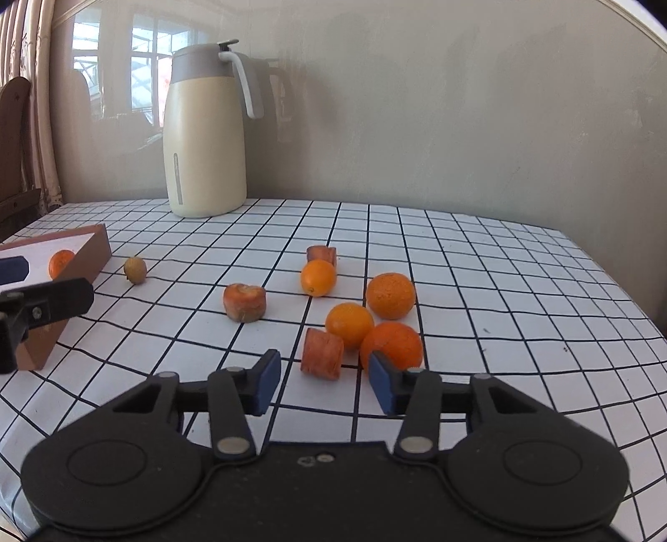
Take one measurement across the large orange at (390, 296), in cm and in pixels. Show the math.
Actual size ≈ 4.0 cm
Endpoints: (366, 296), (415, 296)
Apparent size = 415 − 366 = 49 px
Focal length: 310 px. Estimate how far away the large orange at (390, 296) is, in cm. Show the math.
Depth = focal length × actual size / apparent size = 310 × 4.0 / 49 = 25.3 cm
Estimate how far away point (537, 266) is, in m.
0.345
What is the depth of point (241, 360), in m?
0.209
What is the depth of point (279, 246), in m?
0.369
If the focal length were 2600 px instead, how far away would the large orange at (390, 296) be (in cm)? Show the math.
Depth = focal length × actual size / apparent size = 2600 × 4.0 / 49 = 212.2 cm
